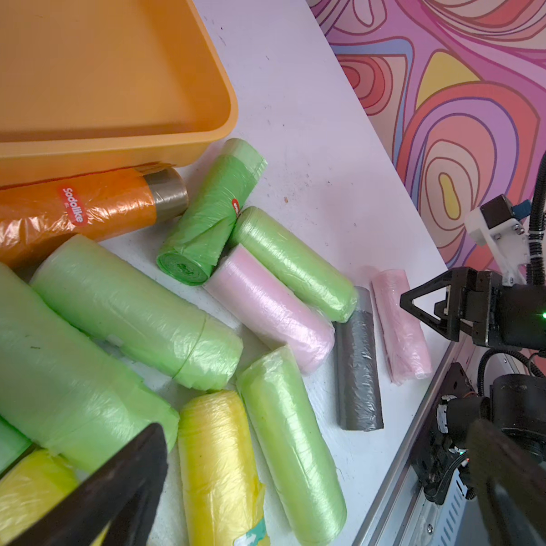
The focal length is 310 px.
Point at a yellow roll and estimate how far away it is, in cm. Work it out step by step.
Position in the image: (222, 487)
Edges: (181, 475), (256, 467)
Size in pixels = sqrt((256 - 181)**2 + (475 - 467)**2) = 75 px
Real size ~ 5.0 cm
Depth = focal length * real size / size in pixels = 310 * 5.0 / 75 = 20.7 cm
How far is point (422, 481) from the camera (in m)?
0.377
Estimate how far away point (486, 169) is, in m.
0.566
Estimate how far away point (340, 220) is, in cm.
44.1
